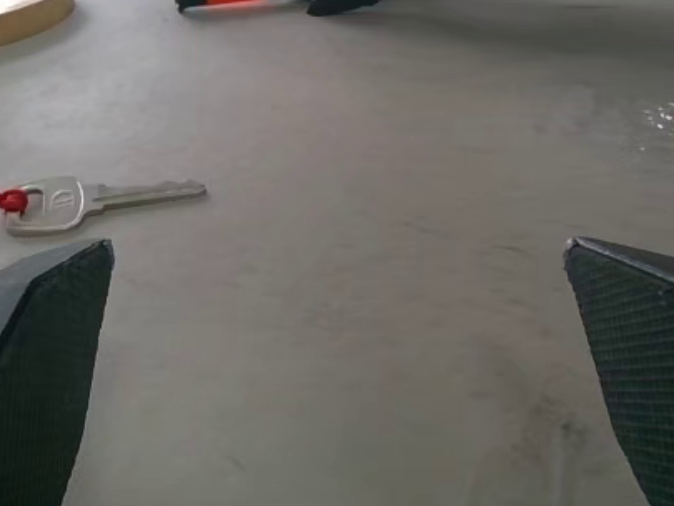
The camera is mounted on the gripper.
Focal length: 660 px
What's the range from the camera to the point at (356,466)? Answer in centimeters. Number only.
12.1
Given 13 cm, is the point at (586,153) nearer the camera than that?
no
Now determine: the point at (238,373) or the point at (55,293), which is farther from the camera?
point at (238,373)
Depth of the point at (158,30) from the viewer? Answer in centimeters. Number only.
31.0
Let me check the distance from the point at (55,293) to the point at (158,30). Answer in centimeters. Number only.
26.5
How far is the point at (238,373) located from the point at (356,466)? Answer in centimeters. Number only.
3.2
How far off is the point at (190,440) from the point at (586,153)? Answer in centimeters. Number only.
16.5
Distance of the point at (190,440) from the lens? Answer in centimeters. Number only.
12.2
